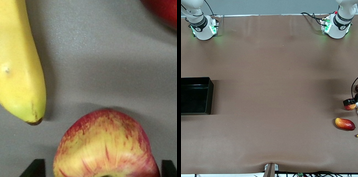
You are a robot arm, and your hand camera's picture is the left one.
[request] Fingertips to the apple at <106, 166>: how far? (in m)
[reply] I estimate 0.052 m.
